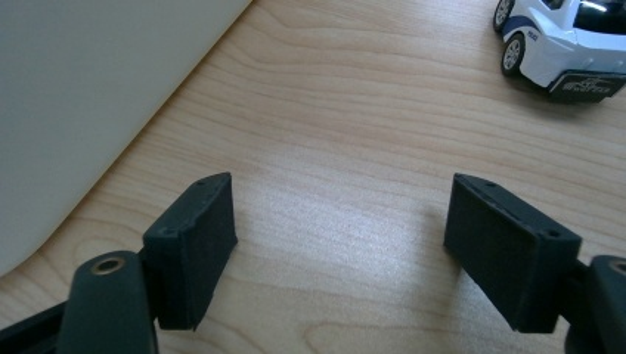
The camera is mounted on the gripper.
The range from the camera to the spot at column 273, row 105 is 5.0 in.
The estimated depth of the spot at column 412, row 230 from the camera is 4.1 in.
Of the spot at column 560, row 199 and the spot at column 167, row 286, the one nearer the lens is the spot at column 167, row 286.
